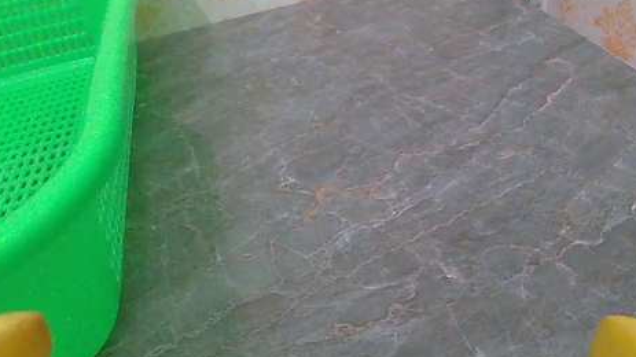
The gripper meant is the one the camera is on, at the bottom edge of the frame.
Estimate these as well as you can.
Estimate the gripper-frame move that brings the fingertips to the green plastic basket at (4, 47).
25.3cm to the left, 4.8cm down, 34.8cm forward
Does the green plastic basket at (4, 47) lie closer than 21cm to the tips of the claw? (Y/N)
N
